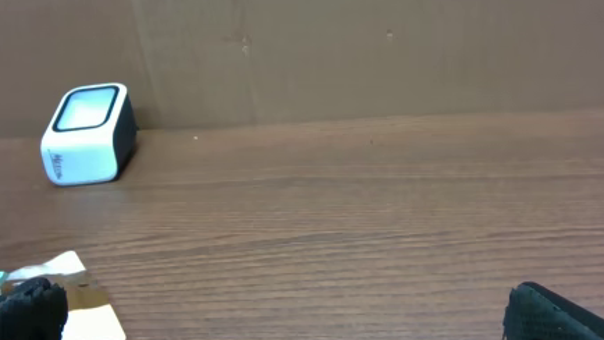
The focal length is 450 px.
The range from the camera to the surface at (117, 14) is 60 cm.
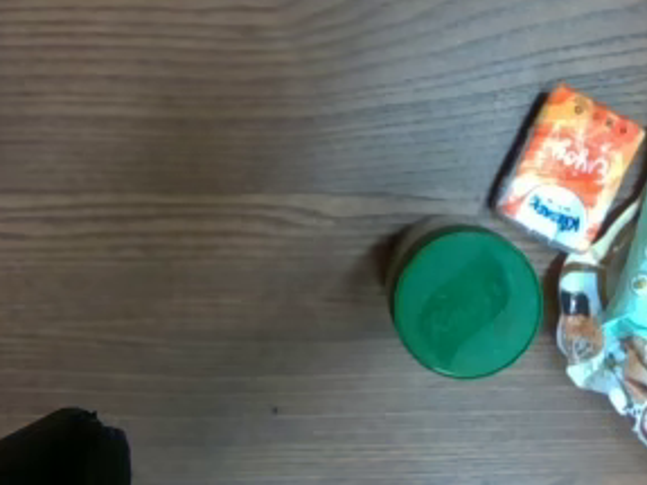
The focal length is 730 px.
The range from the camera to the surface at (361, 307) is 40 cm.
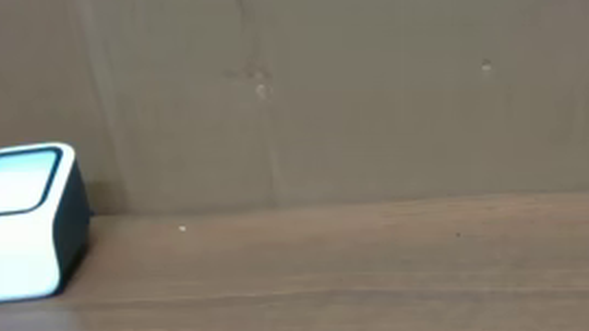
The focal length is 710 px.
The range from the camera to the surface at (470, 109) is 59 cm.
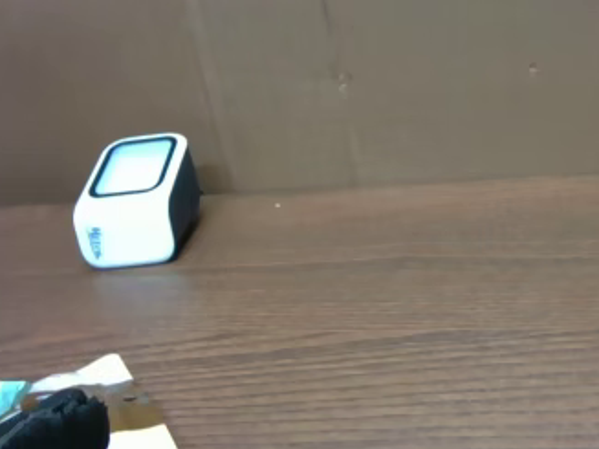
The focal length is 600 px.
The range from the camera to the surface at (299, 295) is 48 cm.
